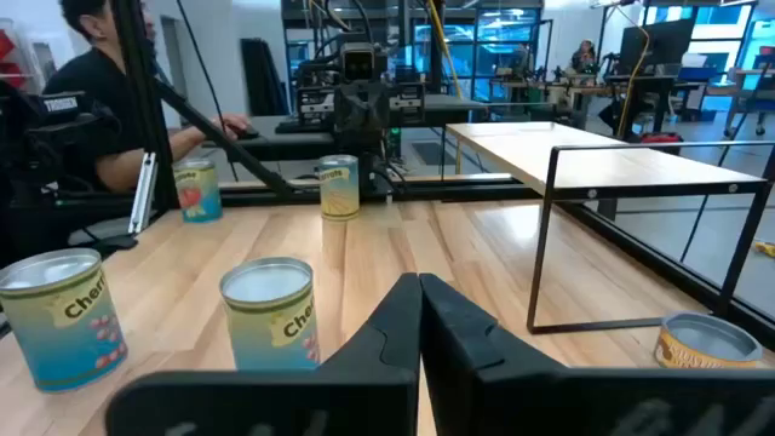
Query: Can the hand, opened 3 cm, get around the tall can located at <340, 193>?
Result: nope
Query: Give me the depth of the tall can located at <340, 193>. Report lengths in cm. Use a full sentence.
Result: The camera is separated from the tall can located at <340, 193> by 65.1 cm.
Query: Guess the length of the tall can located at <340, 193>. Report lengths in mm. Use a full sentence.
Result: The true length of the tall can located at <340, 193>, not its pixel size, is 108 mm.
